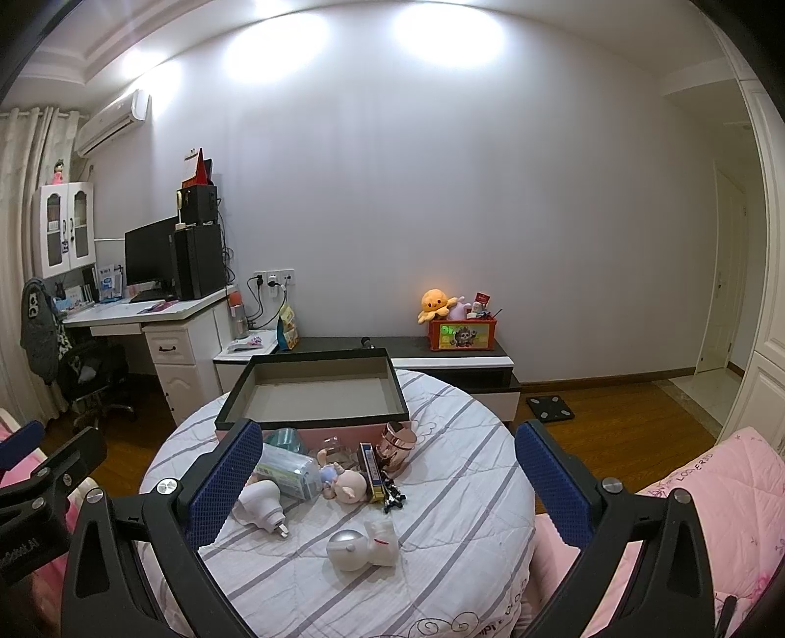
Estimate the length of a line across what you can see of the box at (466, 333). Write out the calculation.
Real size ~ 33.3 cm
Opposite edges: (428, 334), (494, 333)
Size in pixels = sqrt((494 - 428)**2 + (334 - 333)**2) = 66 px
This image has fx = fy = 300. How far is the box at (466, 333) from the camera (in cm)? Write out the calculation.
Distance from the camera = focal length * real size / size in pixels = 300 * 33.3 / 66 = 151.4 cm
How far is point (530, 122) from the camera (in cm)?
125.0
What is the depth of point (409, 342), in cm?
159.2
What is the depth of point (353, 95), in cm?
123.3
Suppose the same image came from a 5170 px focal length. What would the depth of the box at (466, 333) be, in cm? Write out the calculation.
Distance from the camera = focal length * real size / size in pixels = 5170 * 33.3 / 66 = 2608.5 cm
